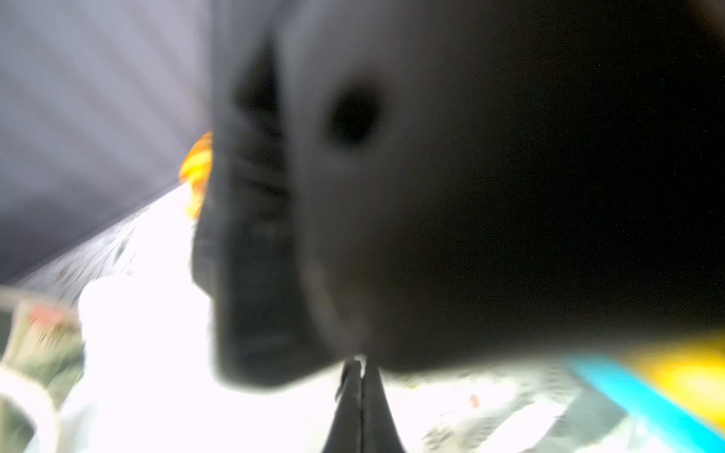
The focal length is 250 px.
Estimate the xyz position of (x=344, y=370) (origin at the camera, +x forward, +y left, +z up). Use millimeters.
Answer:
(96, 7, -50)

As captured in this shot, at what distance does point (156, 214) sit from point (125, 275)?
0.321ft

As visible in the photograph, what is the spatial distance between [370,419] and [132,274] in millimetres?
444

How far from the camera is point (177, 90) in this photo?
397 mm

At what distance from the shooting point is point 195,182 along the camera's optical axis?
0.38 m

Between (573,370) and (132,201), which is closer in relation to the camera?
(573,370)

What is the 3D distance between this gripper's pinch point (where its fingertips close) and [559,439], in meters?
0.21

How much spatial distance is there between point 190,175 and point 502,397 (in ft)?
1.54

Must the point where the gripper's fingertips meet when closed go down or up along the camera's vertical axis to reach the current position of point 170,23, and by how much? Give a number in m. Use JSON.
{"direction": "up", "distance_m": 0.312}

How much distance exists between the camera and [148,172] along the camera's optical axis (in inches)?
17.50

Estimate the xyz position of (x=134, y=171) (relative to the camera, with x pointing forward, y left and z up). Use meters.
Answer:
(0.433, 0.391, 0.088)

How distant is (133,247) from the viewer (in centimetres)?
38.8

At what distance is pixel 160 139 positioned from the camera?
0.42m

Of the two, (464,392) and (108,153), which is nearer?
(464,392)

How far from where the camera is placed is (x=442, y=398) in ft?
0.73

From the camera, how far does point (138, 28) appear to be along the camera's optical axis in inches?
13.18

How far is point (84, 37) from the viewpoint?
0.32m

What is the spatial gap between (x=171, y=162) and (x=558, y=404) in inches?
24.02

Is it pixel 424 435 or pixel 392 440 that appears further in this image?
pixel 424 435

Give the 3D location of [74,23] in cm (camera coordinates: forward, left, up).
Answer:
(30.5, 34.7, 22.9)

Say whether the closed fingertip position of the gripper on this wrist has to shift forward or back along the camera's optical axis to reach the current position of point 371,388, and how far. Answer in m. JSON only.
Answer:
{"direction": "back", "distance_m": 0.017}

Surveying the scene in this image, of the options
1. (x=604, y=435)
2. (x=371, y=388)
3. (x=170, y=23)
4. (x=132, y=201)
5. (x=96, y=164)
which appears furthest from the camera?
(x=132, y=201)

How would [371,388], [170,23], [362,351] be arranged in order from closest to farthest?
[362,351], [371,388], [170,23]

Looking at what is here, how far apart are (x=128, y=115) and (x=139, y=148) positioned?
0.05 m

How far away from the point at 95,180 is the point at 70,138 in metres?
0.07

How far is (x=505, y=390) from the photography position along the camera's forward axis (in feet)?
0.71

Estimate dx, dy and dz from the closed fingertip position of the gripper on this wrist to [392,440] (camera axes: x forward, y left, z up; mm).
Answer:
(-34, -8, 3)
